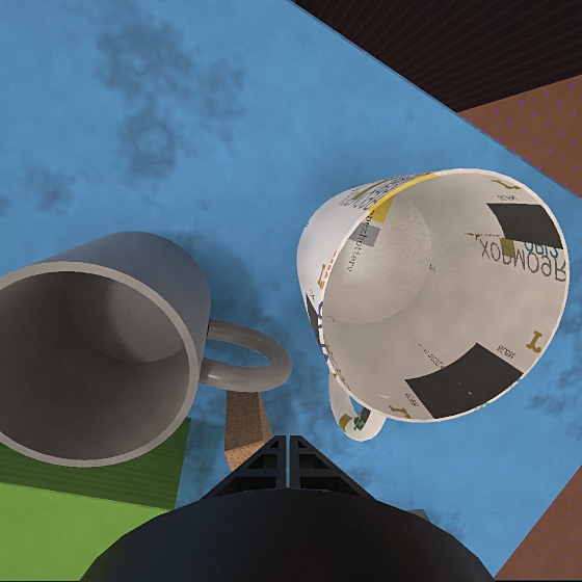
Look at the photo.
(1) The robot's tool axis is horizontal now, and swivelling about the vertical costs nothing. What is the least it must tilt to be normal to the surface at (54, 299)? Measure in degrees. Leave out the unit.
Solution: 1
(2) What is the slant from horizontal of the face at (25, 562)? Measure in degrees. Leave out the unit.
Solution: 0
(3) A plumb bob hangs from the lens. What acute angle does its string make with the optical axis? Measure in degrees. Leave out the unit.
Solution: 19
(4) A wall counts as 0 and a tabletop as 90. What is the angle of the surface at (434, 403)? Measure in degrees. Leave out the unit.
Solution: 1
